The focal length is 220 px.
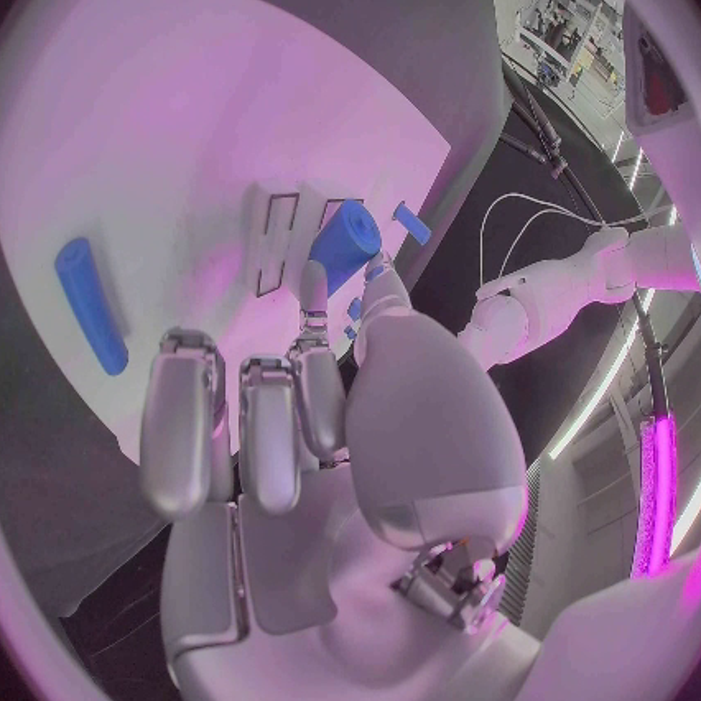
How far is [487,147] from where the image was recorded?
391 mm

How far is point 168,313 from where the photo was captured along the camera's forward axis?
9.2 cm

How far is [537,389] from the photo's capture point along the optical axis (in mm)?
786

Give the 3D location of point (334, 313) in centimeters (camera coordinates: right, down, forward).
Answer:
(-1.9, -3.7, 27.5)

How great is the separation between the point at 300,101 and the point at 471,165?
474 mm

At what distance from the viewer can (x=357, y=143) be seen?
0.122 meters

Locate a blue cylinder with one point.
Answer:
(346,242)

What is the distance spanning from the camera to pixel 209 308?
0.379 ft

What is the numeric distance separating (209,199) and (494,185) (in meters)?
0.749

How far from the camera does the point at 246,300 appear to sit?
0.451 feet

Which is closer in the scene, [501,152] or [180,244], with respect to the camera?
[180,244]

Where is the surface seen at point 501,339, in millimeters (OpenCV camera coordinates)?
(221, -10, 282)

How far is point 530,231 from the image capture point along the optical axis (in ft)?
1.725

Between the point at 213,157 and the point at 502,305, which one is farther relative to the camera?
the point at 502,305

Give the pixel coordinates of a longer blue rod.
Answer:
[92,301]

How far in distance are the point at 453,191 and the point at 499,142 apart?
32.5 centimetres

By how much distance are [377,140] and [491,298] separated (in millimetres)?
266

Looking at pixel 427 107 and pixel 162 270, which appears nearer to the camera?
pixel 162 270

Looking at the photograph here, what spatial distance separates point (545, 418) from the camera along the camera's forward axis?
31.95 inches
